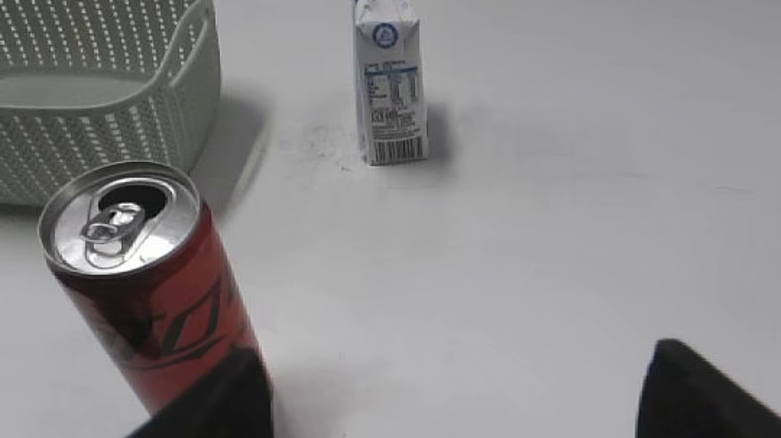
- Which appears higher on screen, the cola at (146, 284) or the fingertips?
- In the photo, the cola at (146, 284) appears higher than the fingertips.
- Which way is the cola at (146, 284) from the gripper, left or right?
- That's left.
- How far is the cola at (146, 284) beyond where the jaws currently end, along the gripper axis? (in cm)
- I'd say 13.7 centimetres.
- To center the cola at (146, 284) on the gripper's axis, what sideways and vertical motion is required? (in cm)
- The gripper should go 11.2 centimetres to the left and 4.4 centimetres down.
